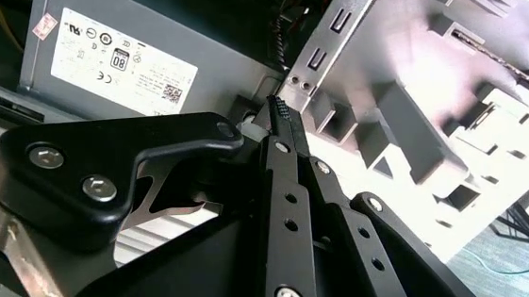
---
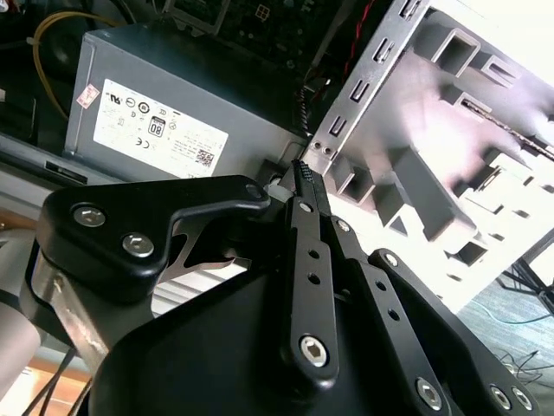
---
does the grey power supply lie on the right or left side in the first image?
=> left
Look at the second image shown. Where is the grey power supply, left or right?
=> left
